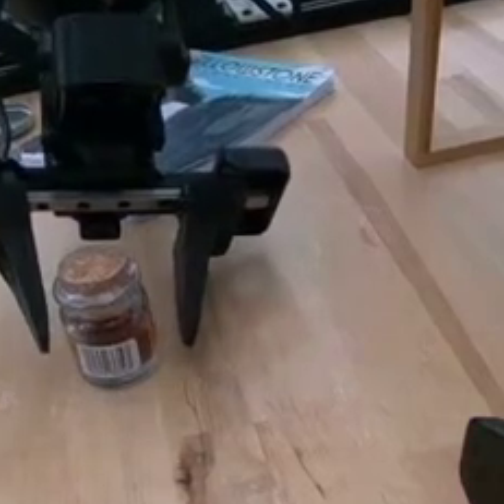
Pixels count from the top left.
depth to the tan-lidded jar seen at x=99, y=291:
304 millimeters.
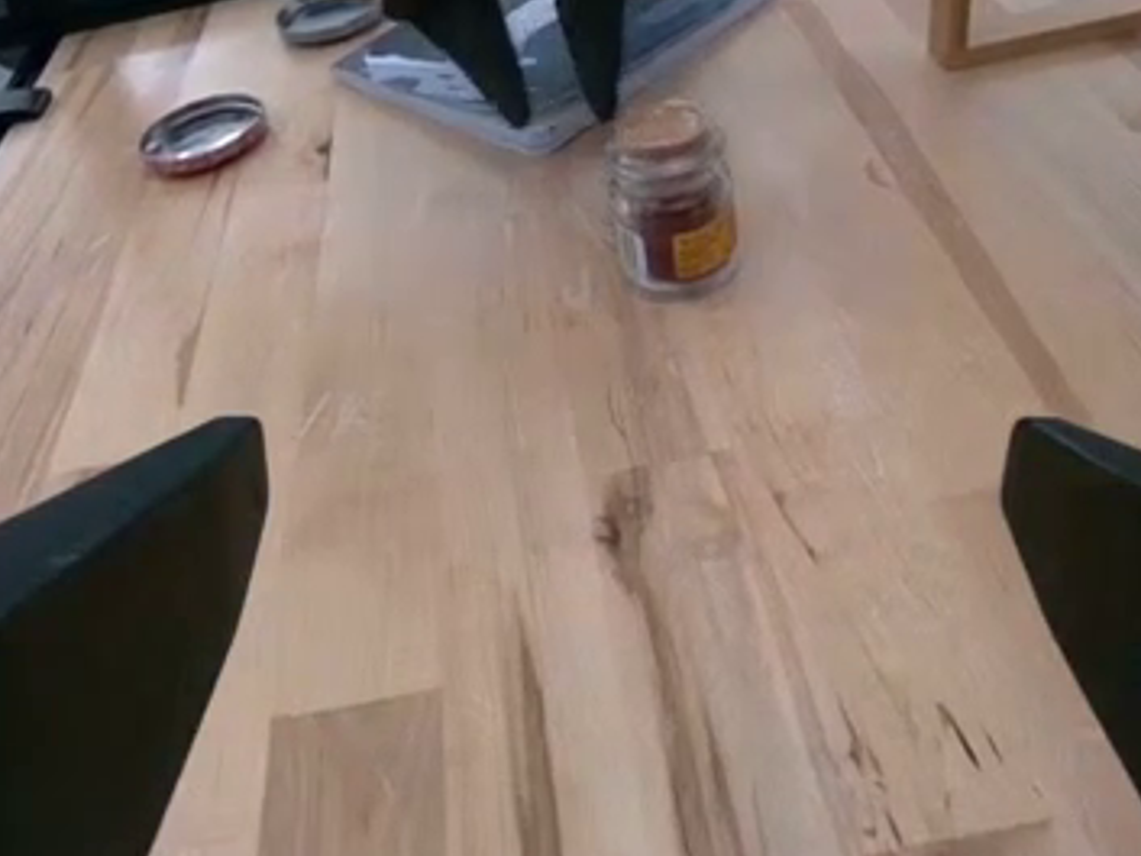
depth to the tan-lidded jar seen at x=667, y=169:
331 millimeters.
